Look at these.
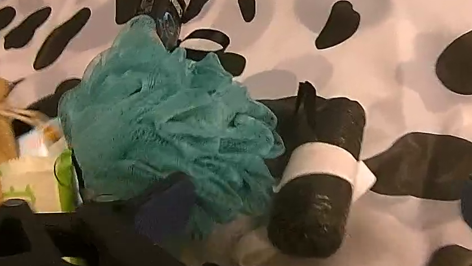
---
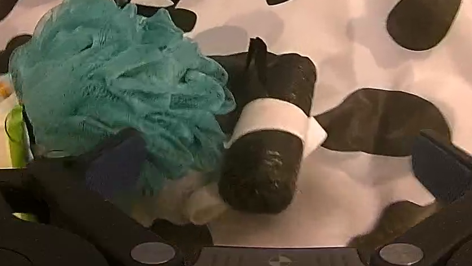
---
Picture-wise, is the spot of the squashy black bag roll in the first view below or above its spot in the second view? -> below
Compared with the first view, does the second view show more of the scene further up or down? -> down
